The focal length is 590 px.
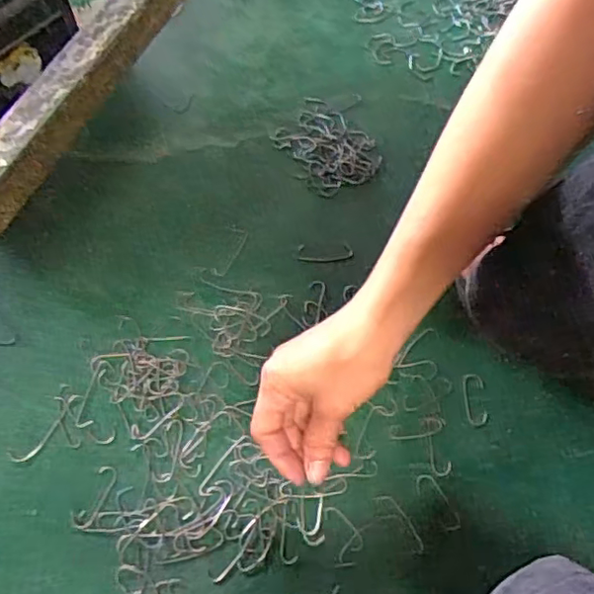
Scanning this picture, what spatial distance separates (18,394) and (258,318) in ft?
0.636

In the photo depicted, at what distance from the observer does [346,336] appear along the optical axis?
330mm

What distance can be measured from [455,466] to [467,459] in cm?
1.2

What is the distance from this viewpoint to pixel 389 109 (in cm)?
59.9

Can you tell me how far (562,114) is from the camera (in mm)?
274

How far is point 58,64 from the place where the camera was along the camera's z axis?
390 millimetres

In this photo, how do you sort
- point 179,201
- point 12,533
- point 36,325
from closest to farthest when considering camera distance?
point 12,533 → point 36,325 → point 179,201

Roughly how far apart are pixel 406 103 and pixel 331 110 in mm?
79

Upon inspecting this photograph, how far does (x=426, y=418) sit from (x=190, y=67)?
42.6 centimetres

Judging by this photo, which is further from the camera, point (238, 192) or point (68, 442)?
point (238, 192)

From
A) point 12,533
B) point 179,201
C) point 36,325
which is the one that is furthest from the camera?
point 179,201

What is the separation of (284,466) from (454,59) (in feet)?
1.578

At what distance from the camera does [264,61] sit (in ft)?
2.086

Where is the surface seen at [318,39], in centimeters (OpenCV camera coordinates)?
(2.4, -28.7, 65.5)

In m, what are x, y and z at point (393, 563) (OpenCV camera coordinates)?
(0.067, 0.185, 0.410)

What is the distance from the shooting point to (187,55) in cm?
62.2

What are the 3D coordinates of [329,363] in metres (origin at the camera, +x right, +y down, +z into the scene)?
(0.018, 0.037, 0.333)

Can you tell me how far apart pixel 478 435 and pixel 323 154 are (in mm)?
289

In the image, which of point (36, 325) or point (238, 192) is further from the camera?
point (238, 192)

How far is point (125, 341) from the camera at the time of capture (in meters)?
0.474

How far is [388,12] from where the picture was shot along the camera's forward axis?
0.667m

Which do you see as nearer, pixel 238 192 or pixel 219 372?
pixel 219 372

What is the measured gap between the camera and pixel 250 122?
0.590 m
